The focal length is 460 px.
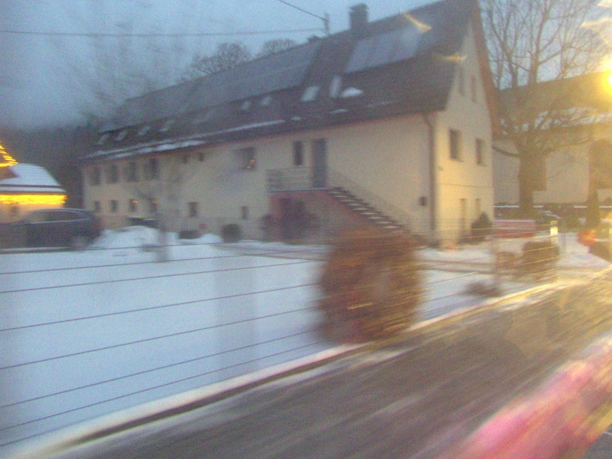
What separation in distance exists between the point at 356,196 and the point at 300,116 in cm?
432

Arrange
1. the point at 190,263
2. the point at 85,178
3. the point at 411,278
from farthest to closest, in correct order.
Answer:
the point at 85,178, the point at 190,263, the point at 411,278

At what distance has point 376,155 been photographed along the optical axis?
60.5ft

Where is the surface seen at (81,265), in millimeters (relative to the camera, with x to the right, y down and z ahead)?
(-4768, 734, 9237)

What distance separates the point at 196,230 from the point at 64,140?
34.7ft

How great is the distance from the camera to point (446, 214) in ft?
57.0

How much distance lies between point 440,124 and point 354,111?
3.35 meters

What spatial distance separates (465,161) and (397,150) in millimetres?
3400

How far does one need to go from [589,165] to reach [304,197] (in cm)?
3722

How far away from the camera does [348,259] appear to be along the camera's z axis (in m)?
4.58

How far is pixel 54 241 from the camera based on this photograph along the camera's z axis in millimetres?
15977

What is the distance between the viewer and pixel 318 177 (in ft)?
67.1

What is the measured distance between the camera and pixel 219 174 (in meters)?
23.5

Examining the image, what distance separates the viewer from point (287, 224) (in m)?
20.7

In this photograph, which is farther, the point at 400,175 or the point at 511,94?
the point at 511,94

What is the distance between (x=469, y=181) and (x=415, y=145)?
3.82 meters

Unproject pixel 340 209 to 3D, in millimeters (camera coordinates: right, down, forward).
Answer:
(1438, -844, 19507)

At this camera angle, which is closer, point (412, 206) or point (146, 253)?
point (146, 253)

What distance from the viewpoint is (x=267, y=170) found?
70.8 ft

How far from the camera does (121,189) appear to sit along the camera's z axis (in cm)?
2874

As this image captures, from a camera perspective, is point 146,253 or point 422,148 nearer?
point 146,253

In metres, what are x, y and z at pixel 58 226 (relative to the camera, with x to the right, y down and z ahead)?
(-9.18, -0.08, 15.97)

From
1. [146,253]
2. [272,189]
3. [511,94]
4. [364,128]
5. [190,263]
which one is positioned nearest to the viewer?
[190,263]
